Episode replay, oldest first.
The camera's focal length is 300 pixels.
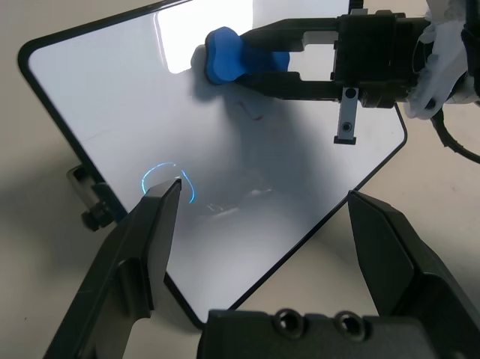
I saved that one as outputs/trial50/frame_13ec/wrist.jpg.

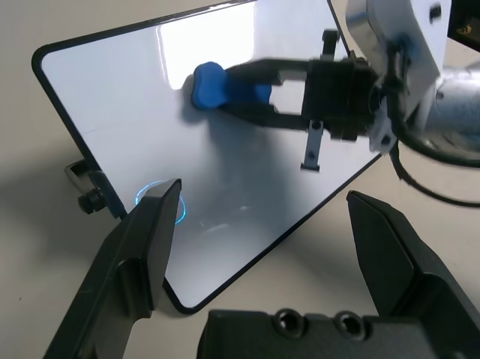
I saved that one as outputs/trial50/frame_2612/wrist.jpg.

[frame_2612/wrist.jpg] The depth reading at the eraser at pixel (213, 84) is 23.4 centimetres.
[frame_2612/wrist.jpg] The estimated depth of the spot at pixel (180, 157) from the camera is 23.9 centimetres.
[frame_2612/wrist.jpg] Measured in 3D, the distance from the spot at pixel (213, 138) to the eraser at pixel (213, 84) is 4.6 centimetres.
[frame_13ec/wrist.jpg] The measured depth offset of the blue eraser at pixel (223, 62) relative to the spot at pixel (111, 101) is 3.1 centimetres.
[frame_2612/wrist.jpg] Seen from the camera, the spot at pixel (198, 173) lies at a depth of 25.0 centimetres.
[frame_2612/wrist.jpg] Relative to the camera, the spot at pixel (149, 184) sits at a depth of 22.4 centimetres.
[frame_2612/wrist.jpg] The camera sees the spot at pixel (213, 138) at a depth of 25.5 centimetres.
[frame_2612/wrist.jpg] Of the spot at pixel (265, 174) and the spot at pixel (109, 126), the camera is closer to the spot at pixel (109, 126).
